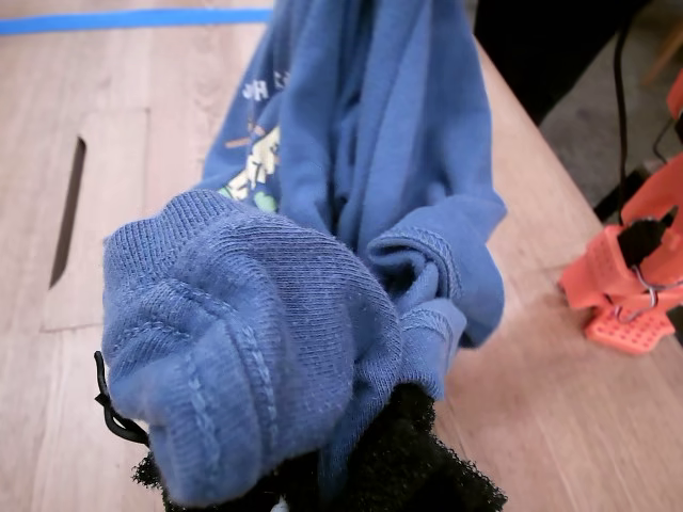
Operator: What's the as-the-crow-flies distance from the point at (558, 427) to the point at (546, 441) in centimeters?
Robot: About 1.8 centimetres.
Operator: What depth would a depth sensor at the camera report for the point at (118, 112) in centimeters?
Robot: Roughly 48.7 centimetres.
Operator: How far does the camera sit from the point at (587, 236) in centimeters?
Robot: It's roughly 44.6 centimetres from the lens.
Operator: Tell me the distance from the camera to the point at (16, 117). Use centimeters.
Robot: Close to 47.0 centimetres.
